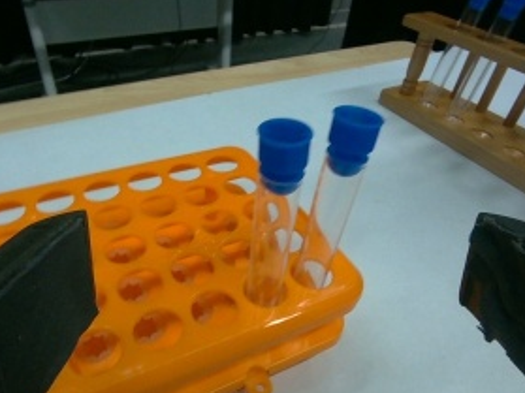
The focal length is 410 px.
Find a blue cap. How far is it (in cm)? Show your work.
Position in the image: (356, 125)
Opposite edges: (339, 174), (361, 108)
Span in the image = √((361 − 339)² + (174 − 108)²) = 70 px
Physical span ≈ 2.2 cm
Depth = focal length × physical span ÷ span in the image = 410 × 2.2 ÷ 70 = 12.9 cm
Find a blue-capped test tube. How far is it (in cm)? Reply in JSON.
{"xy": [285, 134], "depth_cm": 12.4}
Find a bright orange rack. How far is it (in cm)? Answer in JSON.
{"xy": [181, 345], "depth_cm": 14.5}
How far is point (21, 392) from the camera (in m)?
0.066
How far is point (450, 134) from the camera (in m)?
0.354
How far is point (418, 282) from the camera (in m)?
0.238
